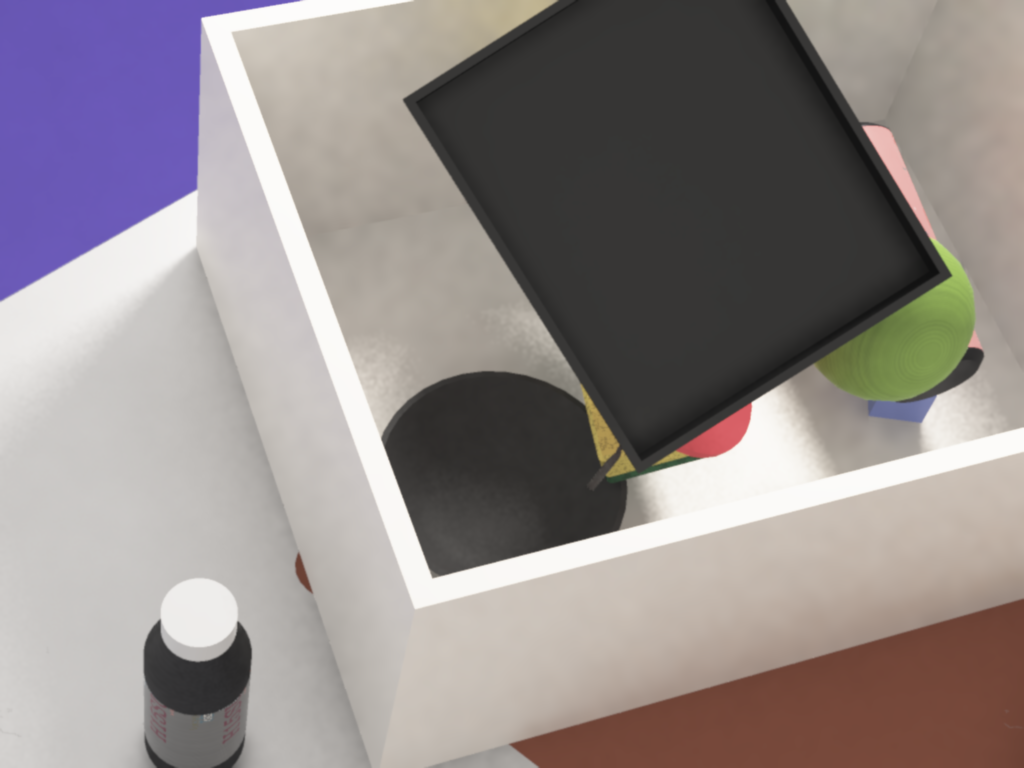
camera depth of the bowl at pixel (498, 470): 103 centimeters
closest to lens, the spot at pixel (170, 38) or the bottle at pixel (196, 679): The bottle at pixel (196, 679)
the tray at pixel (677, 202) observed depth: 91 centimeters
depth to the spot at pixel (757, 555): 88 centimeters
